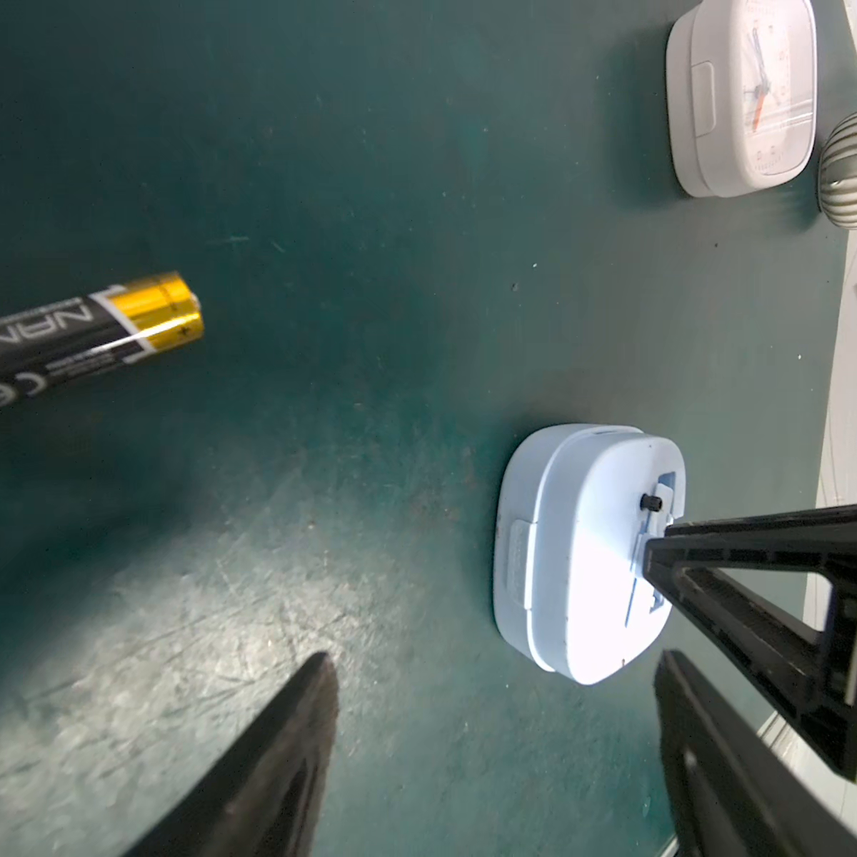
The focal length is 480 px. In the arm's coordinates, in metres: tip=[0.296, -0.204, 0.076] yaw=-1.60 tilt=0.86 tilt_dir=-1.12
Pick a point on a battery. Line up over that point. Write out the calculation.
Battery: pixel (32, 352)
Going straight down, the gripper lands at: (338, 581)
Error right in the picture ≈ -0.060 m
Error up in the picture ≈ 0.061 m
Picture right, in the arm's axes = (cos(yaw), sin(yaw)) = (cos(-1.60), sin(-1.60)) = (-0.029, -1.000)
Picture up, in the arm's axes = (-sin(yaw), cos(yaw)) = (1.000, -0.029)
Move = error right * picture right + error up * picture up = -0.060 * (-0.029, -1.000) + 0.061 * (1.000, -0.029) = (0.063, 0.058) m
New position = tip + move = (0.296, -0.204) + (0.063, 0.058) = (0.359, -0.146) m
Length of the move = sqrt(0.063^2 + 0.058^2) = 0.086 m
Lined up to begin with (within 0.02 m)? 0.086 >= 0.02, so no
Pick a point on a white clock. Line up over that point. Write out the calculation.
White clock: pixel (744, 97)
Going straight down, the gripper lands at: (338, 581)
Error right in the picture ≈ 0.193 m
Error up in the picture ≈ 0.176 m
Picture right, in the arm's axes = (cos(yaw), sin(yaw)) = (cos(-1.60), sin(-1.60)) = (-0.029, -1.000)
Picture up, in the arm's axes = (-sin(yaw), cos(yaw)) = (1.000, -0.029)
Move = error right * picture right + error up * picture up = 0.193 * (-0.029, -1.000) + 0.176 * (1.000, -0.029) = (0.170, -0.198) m
New position = tip + move = (0.296, -0.204) + (0.170, -0.198) = (0.466, -0.402) m
Length of the move = sqrt(0.170^2 + (-0.198)^2) = 0.261 m
Lined up to begin with (within 0.02 m)? 0.261 >= 0.02, so no
